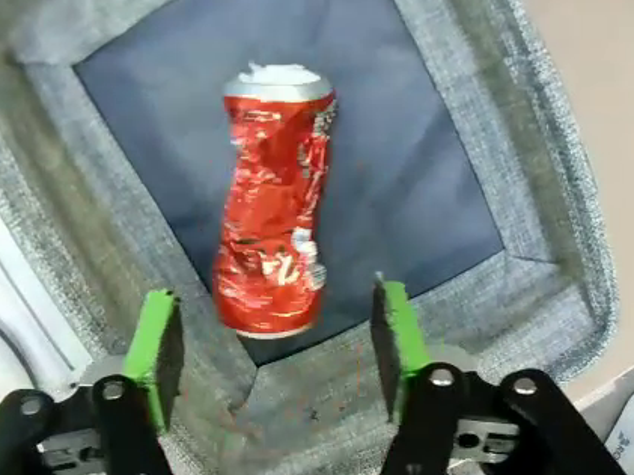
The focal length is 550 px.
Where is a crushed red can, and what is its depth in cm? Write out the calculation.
Position in the image: (273, 228)
Opposite edges: (265, 340), (281, 64)
Span in pixels = sqrt((281 - 265)**2 + (340 - 64)**2) = 276 px
Actual span ~ 12.3 cm
Depth = focal length * actual span / span in pixels = 550 * 12.3 / 276 = 24.5 cm
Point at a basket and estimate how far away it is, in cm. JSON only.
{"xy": [500, 116], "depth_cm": 25.6}
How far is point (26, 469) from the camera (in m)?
0.085
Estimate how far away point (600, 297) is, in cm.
22.1
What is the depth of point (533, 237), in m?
0.270
